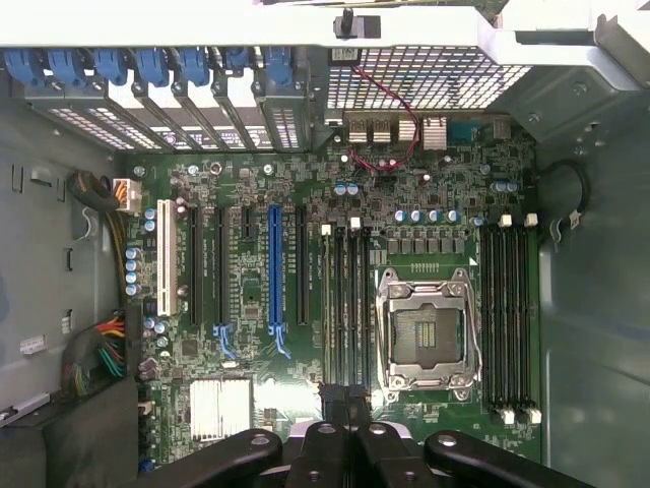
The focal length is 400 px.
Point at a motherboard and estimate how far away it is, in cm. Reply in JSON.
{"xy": [291, 275], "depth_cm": 31.3}
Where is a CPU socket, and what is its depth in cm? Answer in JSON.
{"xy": [428, 329], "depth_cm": 31.2}
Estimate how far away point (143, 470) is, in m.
0.302
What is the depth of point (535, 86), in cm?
23.0
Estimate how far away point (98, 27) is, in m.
0.164
